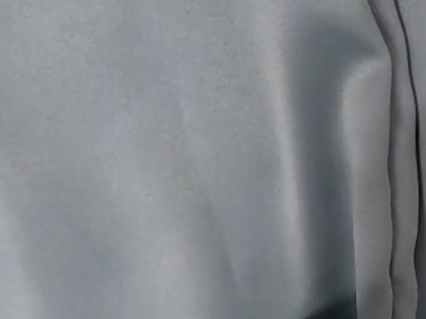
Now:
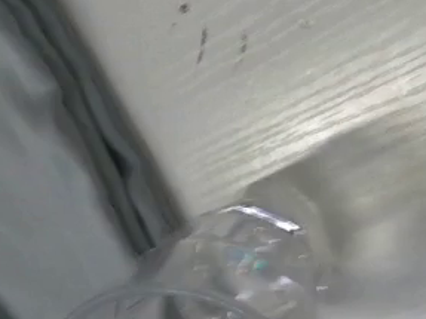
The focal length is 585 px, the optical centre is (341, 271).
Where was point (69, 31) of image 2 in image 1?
out of view
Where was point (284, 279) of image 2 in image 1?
out of view
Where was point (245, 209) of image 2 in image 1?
out of view
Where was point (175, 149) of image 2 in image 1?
out of view
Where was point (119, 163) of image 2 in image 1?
out of view
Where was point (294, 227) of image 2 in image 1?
out of view
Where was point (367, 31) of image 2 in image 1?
out of view
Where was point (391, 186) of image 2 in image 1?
out of view
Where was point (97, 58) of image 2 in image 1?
out of view
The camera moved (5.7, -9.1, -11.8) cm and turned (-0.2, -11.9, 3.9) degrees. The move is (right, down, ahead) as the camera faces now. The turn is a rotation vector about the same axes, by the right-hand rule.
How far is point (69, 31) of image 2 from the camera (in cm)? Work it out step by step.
Same point in image 1: out of view, so can't triangulate
Estimated depth ≈ 19.0 cm
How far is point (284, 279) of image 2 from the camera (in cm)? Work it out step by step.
Same point in image 1: out of view, so can't triangulate
Estimated depth ≈ 18.5 cm
